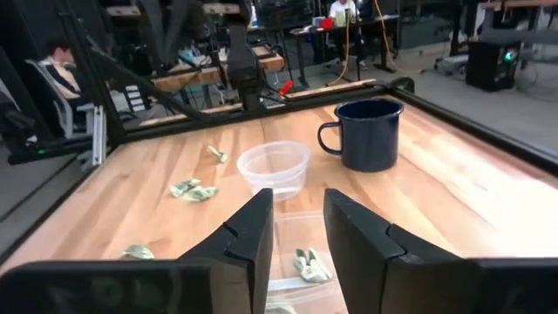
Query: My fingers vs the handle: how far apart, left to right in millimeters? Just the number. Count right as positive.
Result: +76
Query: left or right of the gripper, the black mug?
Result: right
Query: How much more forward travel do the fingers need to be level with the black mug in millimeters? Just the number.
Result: 302
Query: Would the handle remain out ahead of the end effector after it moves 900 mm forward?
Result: no
